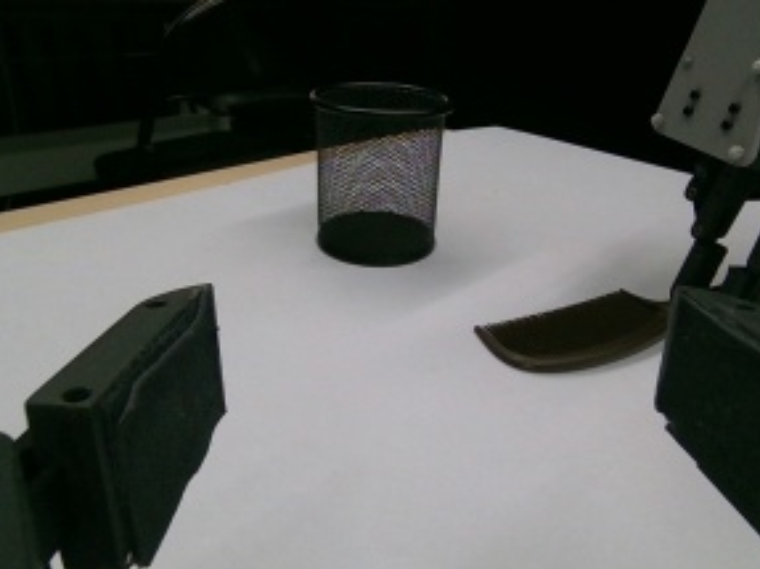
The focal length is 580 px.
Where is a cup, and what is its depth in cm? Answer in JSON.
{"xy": [380, 170], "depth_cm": 34.3}
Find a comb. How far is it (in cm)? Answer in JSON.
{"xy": [575, 329], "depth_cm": 31.4}
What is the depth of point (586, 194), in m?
0.528
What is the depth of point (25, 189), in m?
1.542
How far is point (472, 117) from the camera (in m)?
1.574
